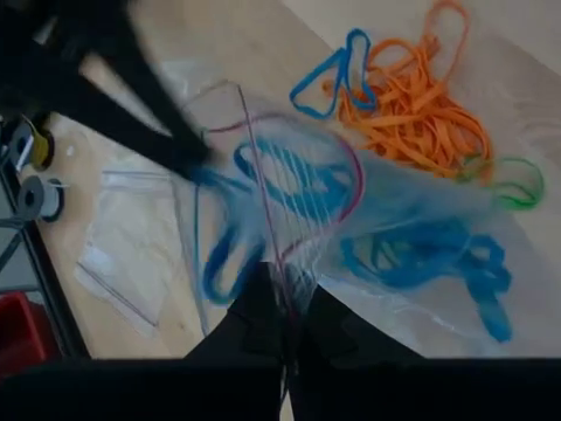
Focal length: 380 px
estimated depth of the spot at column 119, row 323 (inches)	18.1
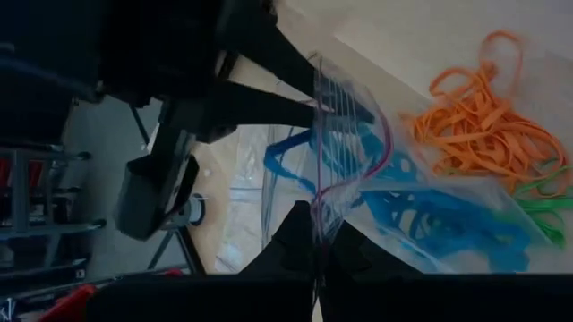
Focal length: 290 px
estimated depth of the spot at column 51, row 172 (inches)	141.4
